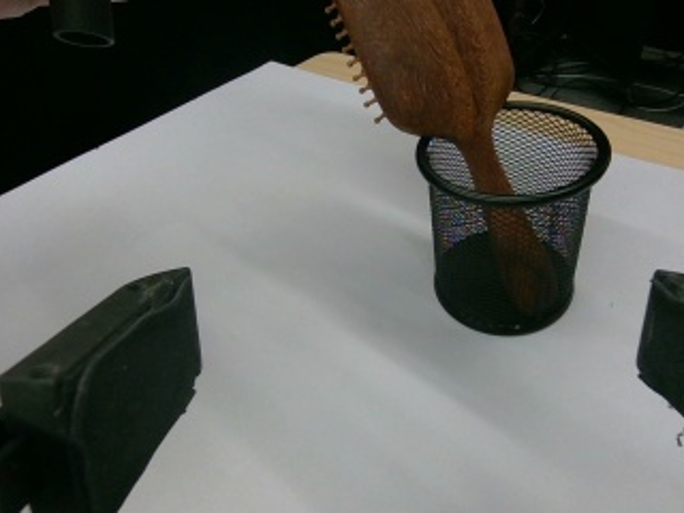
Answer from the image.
distance camera to the spot at <578, 125> - 223 millimetres.
the spot at <405, 422> z-depth - 230 millimetres.
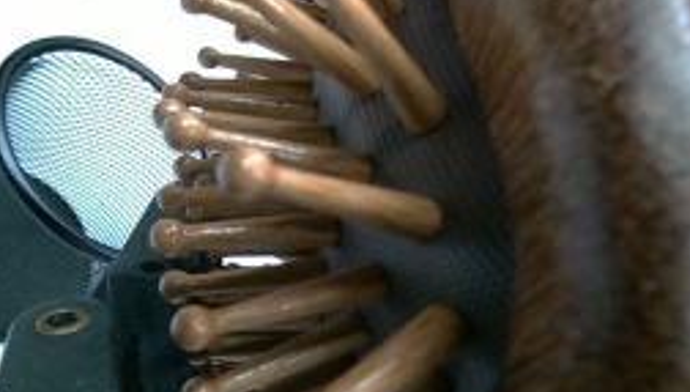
distance camera to the spot at <34, 138> - 245 millimetres.
the spot at <141, 179> z-depth - 259 millimetres.
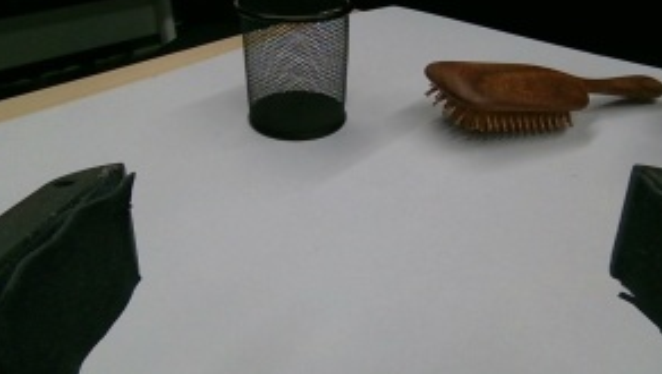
distance camera to the spot at <143, 114> - 428 millimetres.
the spot at <55, 168> z-depth - 357 millimetres.
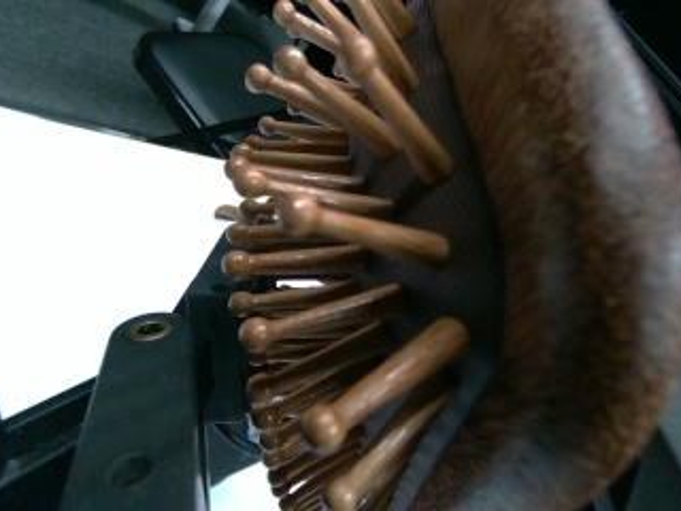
distance camera to the spot at <39, 162> - 354 millimetres.
the spot at <490, 228> z-depth - 60 millimetres.
